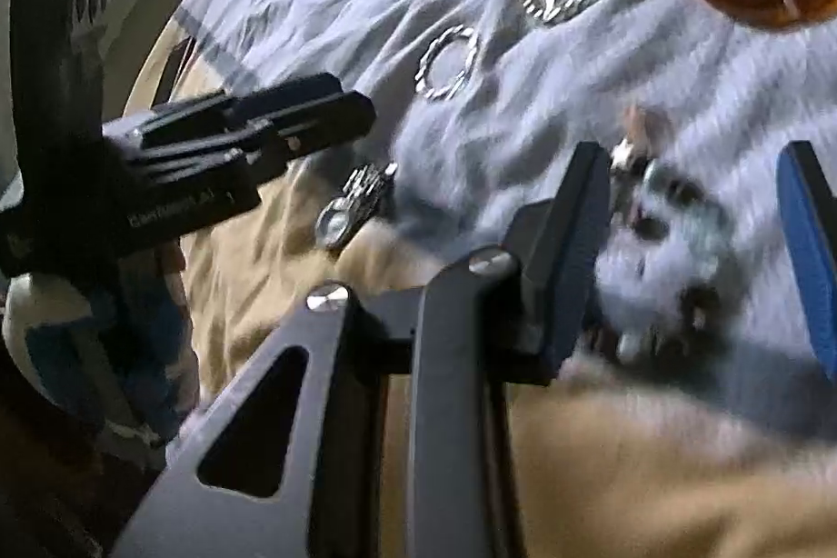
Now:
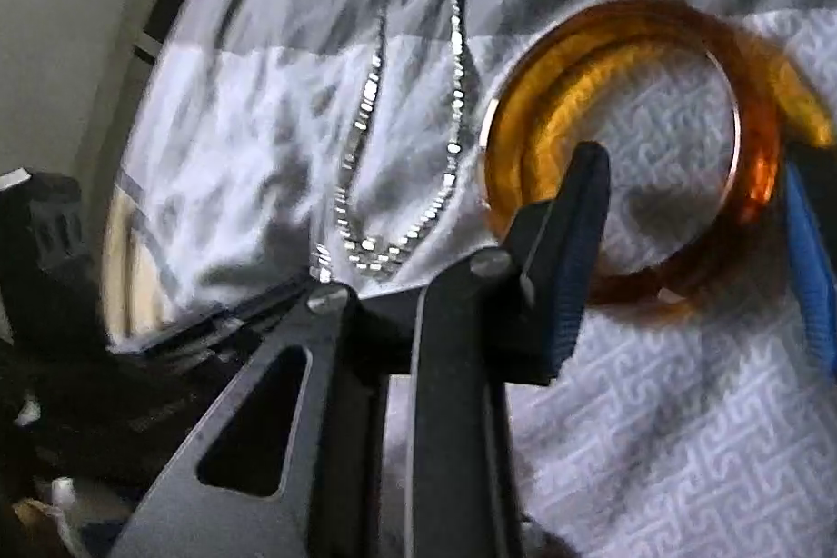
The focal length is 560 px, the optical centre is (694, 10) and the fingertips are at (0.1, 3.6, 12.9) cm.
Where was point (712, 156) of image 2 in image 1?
out of view
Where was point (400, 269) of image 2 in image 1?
[577, 15]
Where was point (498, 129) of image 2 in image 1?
out of view
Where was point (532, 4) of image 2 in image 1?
out of view
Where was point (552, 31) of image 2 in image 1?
out of view
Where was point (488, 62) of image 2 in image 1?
out of view
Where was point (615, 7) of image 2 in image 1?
out of view
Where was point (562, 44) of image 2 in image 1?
out of view
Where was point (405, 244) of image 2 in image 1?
out of view
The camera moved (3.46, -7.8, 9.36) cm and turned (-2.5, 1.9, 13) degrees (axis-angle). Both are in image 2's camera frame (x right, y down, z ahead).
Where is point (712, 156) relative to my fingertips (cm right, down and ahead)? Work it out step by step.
In image 1: out of view, so can't triangulate
Depth: about 11.7 cm
Right of the camera = (x - centre x) * depth / focal length = (712 - 694) * 11.7 / 560 = 0.4 cm
Down from the camera = (y - centre y) * depth / focal length = (156 - 10) * 11.7 / 560 = 3.1 cm
From the fingertips = (right, down, depth) - fingertips = (0.4, 3.1, 11.7) - (0.1, 3.6, 12.9) = (0.3, -0.5, -1.2) cm
Between the fingers? yes
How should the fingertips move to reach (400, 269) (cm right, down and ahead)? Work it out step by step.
In image 1: (577, 15)
Lens distortion: too large to triangulate
Depth: about 13.9 cm
Right of the camera: about -8.9 cm
Down from the camera: about 7.8 cm
From the fingertips = (right, down, depth) - fingertips = (-8.9, 7.8, 13.9) - (0.1, 3.6, 12.9) = (-9.0, 4.2, 1.0) cm
Between the fingers? no
